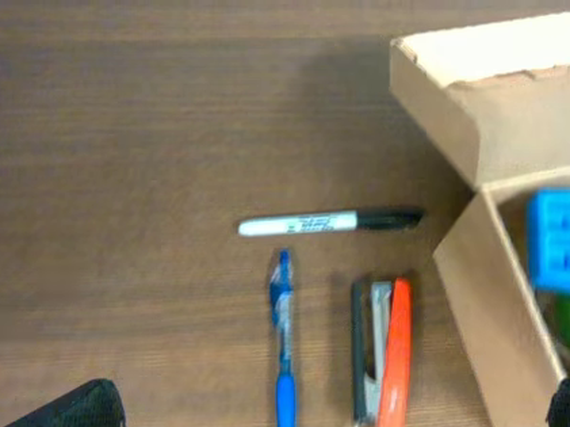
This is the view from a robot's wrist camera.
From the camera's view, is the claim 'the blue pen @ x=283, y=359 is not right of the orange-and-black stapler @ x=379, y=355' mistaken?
no
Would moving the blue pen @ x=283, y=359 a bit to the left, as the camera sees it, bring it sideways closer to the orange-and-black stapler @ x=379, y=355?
no
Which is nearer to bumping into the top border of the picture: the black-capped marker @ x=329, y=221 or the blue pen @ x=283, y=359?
the black-capped marker
